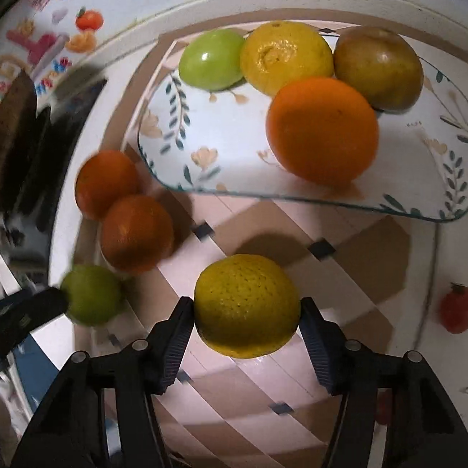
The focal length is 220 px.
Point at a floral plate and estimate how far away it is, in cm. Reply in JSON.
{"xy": [202, 140], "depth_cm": 15.4}
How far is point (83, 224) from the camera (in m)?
0.20
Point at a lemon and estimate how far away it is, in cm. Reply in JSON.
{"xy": [247, 309], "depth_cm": 9.1}
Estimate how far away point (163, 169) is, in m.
0.14
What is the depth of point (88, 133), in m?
0.23
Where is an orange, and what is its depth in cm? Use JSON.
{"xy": [322, 125], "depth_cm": 8.4}
